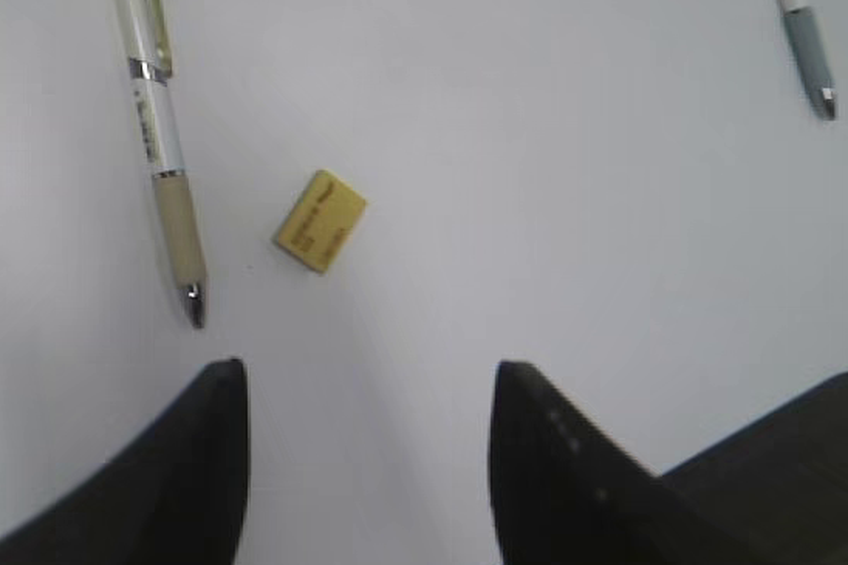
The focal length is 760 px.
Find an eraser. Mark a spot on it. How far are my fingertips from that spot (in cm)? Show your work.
Where the fingertips would meet: pixel (367, 412), depth ≈ 12.0 cm
Eraser: pixel (319, 219), depth ≈ 27.2 cm
Forward = object depth - fingertip depth = 27.2 - 12.0 = 15.2 cm
Right of the fingertips ≈ -1.4 cm
Down from the fingertips ≈ -2.9 cm
Straight-line distance = √(forward² + right² + down²) = √(15.2² + (-1.4)² + (-2.9)²) = 15.5 cm
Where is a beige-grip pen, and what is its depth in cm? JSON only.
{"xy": [155, 124], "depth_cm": 25.7}
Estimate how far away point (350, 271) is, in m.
0.285
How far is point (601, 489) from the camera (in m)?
0.081
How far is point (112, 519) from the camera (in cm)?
7.5
